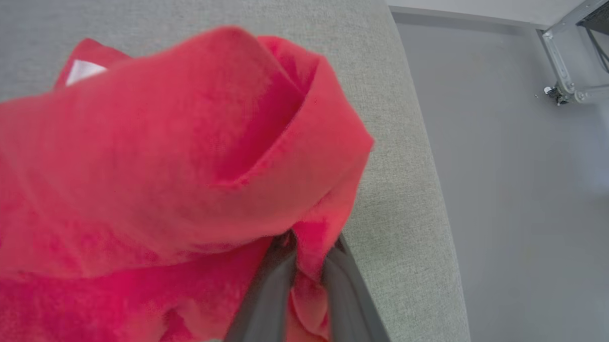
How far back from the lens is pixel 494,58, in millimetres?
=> 678 mm
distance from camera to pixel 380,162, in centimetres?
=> 19.7 cm
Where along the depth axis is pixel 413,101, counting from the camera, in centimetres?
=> 22.6 cm
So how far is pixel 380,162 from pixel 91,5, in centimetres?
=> 26.0 cm
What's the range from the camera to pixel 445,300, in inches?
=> 7.3 in
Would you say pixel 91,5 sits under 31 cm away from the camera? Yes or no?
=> Yes
